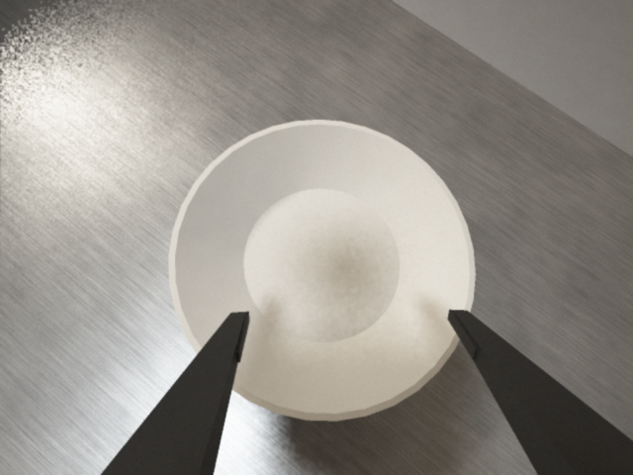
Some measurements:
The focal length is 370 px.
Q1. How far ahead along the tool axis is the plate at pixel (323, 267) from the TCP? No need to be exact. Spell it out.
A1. seven centimetres

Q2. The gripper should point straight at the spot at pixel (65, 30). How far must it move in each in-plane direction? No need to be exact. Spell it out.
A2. left by seventeen centimetres / up by eleven centimetres

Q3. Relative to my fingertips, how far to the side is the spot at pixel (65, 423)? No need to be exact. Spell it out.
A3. left by thirteen centimetres

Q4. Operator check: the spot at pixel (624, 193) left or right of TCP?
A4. right

